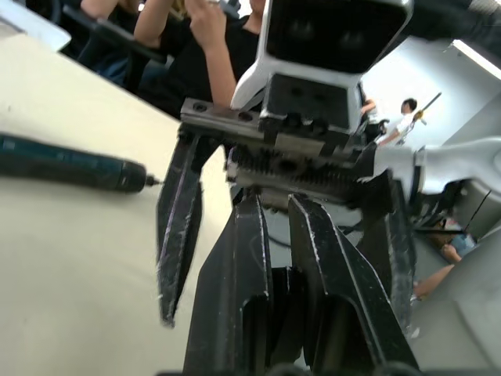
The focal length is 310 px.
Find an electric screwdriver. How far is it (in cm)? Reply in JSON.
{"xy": [25, 158], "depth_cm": 27.3}
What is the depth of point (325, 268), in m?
0.06
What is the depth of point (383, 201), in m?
0.12
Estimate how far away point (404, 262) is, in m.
0.10
